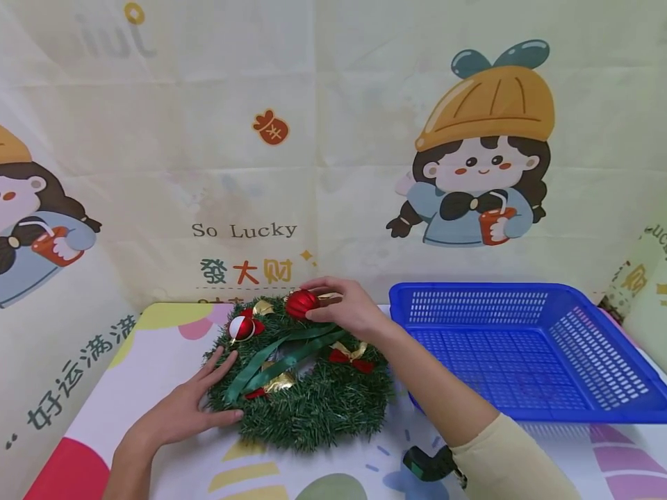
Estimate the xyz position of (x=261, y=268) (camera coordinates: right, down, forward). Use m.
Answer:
(-0.155, 0.044, 0.681)

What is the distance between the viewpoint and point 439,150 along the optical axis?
1.837 ft

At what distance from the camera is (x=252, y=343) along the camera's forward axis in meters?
0.555

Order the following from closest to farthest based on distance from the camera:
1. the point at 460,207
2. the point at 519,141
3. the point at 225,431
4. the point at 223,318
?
the point at 225,431
the point at 519,141
the point at 460,207
the point at 223,318

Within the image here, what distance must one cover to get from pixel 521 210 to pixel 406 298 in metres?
0.282

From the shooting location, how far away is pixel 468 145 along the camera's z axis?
55.1 centimetres

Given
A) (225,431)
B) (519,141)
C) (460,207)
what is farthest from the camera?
(460,207)

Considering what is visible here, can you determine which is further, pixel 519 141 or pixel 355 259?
pixel 355 259

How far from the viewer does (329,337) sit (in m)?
0.578

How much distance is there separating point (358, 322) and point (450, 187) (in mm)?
338

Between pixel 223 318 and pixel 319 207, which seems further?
pixel 223 318

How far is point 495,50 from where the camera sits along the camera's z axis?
18.54 inches

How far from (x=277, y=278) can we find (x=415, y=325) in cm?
30.7

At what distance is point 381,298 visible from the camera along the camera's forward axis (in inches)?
27.95

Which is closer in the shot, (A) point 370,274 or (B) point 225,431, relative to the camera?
(B) point 225,431

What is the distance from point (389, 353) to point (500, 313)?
0.360m

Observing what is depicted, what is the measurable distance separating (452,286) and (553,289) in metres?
0.184

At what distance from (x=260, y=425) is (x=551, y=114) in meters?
0.685

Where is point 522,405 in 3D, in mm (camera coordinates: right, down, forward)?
(301, 277, 532)

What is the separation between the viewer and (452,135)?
54.1 centimetres

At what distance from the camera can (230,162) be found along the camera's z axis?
0.566 metres

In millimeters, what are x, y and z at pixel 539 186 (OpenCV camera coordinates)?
(369, -126, 599)

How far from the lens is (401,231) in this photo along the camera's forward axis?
25.38 inches
